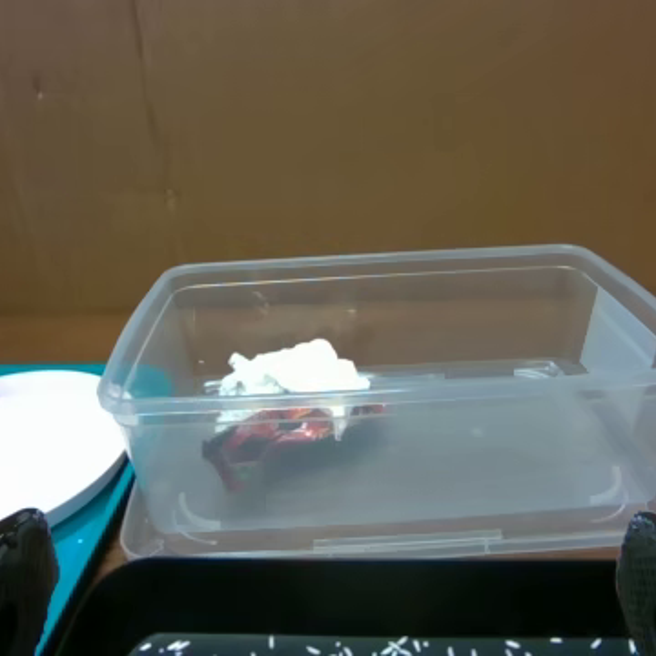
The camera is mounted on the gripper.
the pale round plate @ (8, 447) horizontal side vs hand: Left
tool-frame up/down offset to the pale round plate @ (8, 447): 18 centimeters down
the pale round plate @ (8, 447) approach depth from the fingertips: 26 centimeters
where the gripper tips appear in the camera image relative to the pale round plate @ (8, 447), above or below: Below
